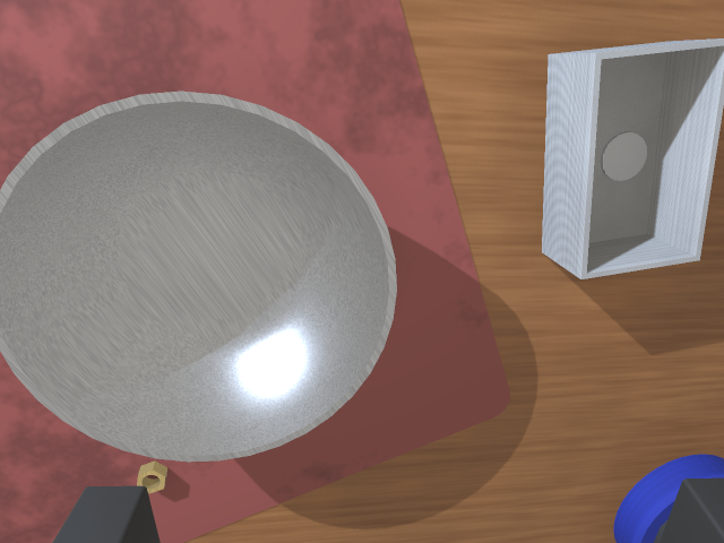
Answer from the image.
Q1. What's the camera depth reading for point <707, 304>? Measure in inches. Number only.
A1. 11.4

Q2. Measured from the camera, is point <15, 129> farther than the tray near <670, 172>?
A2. No.

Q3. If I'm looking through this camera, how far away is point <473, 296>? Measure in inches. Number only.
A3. 10.4

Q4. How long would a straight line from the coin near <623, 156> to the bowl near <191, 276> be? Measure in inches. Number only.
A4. 7.9

